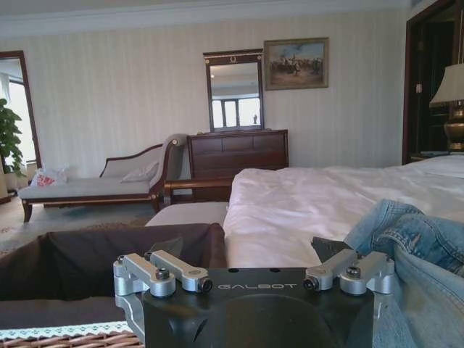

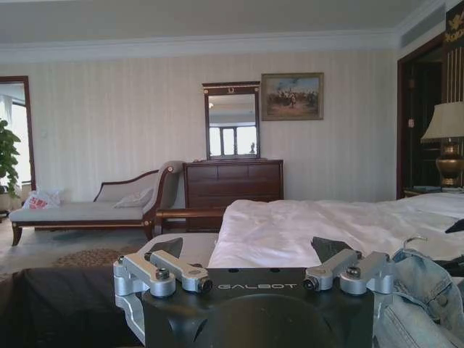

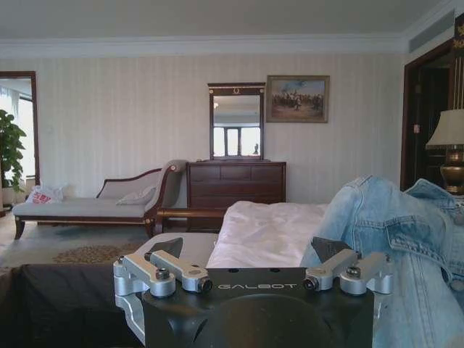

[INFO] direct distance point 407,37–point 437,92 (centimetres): 78
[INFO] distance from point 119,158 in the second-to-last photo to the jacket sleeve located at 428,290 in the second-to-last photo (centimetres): 384
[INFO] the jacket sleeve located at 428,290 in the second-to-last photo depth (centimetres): 43
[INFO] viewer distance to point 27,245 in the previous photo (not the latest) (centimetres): 317
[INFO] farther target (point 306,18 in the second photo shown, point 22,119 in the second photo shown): point 22,119 in the second photo shown
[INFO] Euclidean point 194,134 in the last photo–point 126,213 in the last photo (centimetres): 133
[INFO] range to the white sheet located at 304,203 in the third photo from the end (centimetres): 95
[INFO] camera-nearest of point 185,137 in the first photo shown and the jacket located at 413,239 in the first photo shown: jacket located at 413,239 in the first photo shown
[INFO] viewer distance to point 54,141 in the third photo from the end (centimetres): 380
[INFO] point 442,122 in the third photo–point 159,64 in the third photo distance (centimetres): 320
